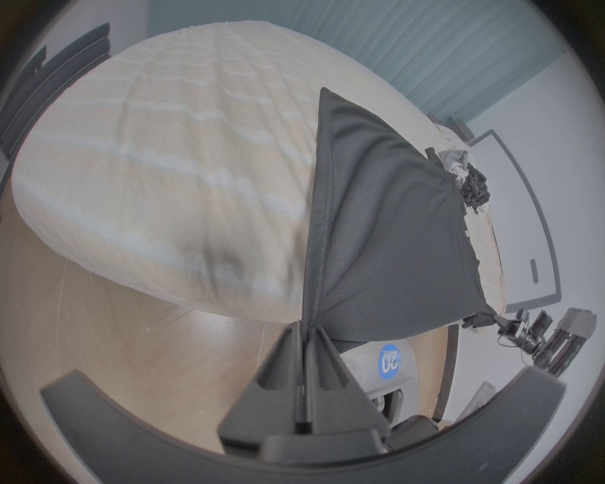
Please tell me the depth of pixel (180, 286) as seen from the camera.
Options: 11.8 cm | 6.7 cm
11.8 cm
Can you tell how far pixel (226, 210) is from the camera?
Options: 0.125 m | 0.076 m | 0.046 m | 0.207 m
0.125 m
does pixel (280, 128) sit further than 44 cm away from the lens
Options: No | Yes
No
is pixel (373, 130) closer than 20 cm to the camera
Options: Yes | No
No
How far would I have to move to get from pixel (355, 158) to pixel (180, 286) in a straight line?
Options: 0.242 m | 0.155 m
0.242 m
